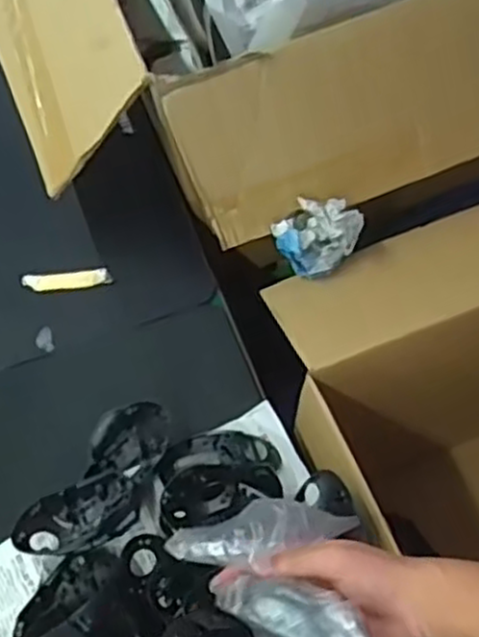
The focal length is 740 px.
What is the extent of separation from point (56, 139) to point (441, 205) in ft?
2.090

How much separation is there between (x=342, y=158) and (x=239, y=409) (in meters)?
0.300

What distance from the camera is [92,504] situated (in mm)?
722

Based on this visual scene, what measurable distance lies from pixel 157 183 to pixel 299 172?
0.250 m

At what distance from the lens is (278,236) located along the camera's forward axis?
0.842m

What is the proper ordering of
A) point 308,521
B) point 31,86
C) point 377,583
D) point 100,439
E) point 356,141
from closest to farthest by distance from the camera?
1. point 377,583
2. point 308,521
3. point 100,439
4. point 356,141
5. point 31,86

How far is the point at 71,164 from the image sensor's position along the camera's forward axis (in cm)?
84.7

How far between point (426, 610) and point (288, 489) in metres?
0.261

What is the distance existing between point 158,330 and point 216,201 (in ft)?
0.514

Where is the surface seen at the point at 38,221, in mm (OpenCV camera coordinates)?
(-238, -113, 939)

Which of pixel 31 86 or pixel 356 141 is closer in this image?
pixel 356 141

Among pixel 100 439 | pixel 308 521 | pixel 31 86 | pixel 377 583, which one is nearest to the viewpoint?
pixel 377 583

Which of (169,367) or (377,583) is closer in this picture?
(377,583)

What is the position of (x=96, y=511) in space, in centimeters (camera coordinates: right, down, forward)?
(-13.8, 18.8, 72.0)

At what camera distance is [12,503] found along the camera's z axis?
2.474 feet

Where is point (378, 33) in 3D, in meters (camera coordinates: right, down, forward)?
(0.143, -0.288, 0.783)

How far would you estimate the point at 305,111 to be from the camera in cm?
81.0

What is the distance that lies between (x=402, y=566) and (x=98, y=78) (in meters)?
0.611

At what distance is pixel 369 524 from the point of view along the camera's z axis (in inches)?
25.78

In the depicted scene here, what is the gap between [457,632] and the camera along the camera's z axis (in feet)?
1.494

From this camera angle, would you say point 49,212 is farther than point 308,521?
Yes

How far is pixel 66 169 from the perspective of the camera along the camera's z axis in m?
0.854

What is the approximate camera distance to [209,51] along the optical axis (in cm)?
92.8
